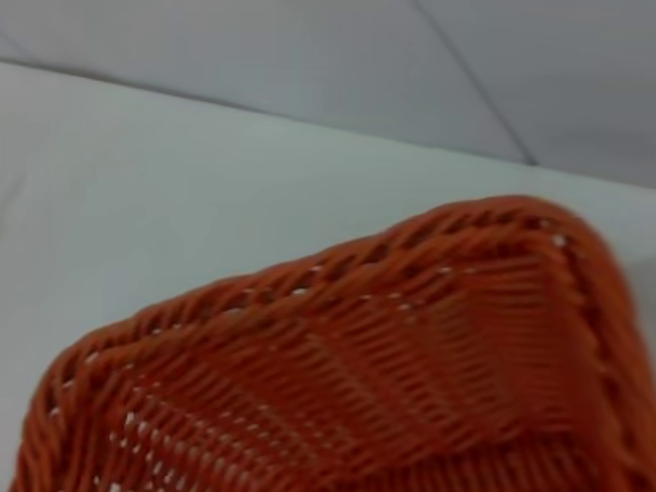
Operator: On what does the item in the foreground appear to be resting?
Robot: The basket appears to be resting on a white surface.
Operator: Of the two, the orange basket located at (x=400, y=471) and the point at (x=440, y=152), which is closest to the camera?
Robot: orange basket located at (x=400, y=471)
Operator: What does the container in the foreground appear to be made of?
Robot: It appears to be made of woven wicker or a similar wicker-like material.
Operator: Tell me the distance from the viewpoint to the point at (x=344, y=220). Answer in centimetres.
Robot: 42.2
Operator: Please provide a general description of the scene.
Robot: The photograph presents a close and somewhat blurry view of a reddish-orange woven basket, only part of which is in the frame. Behind it are a plain white surface and a pale grey backdrop crossed by a dark line. No other distinct objects are visible.
